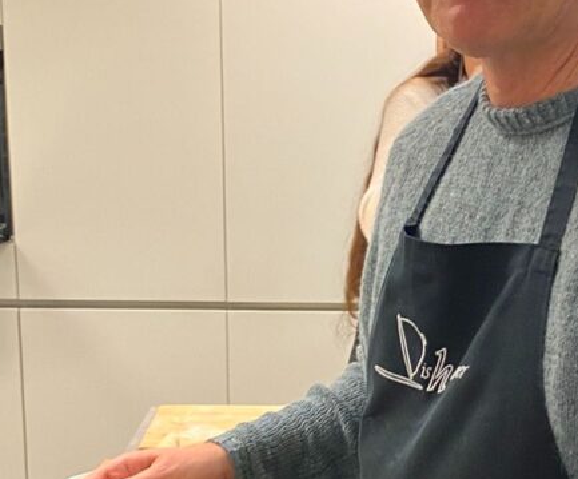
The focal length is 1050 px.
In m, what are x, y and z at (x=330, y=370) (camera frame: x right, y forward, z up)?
(0.12, 2.98, -0.37)

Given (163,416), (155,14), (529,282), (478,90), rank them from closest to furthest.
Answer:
1. (529,282)
2. (478,90)
3. (163,416)
4. (155,14)

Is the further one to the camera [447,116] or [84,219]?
[84,219]

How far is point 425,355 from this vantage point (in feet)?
2.81

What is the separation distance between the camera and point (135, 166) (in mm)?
2939

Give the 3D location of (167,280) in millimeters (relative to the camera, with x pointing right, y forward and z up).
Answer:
(-336, 2990, -116)

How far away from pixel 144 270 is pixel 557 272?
2.31m

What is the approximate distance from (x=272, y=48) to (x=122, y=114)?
17.6 inches

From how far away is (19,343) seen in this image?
3062mm

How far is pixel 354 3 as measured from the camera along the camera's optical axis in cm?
281

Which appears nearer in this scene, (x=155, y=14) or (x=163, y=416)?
(x=163, y=416)

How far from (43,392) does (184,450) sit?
210 cm

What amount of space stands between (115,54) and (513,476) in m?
2.31

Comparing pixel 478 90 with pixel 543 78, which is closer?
pixel 543 78

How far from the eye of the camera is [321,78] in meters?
2.85

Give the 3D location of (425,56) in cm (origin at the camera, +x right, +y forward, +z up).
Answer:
(37, 280, 49)

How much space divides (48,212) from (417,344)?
2.25 metres

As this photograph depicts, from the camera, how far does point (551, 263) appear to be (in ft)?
2.51

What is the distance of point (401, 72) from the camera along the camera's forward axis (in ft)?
9.27

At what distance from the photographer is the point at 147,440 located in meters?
1.76

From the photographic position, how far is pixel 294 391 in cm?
301

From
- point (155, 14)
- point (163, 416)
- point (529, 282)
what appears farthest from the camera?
point (155, 14)

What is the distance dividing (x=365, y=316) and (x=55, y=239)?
6.75 ft
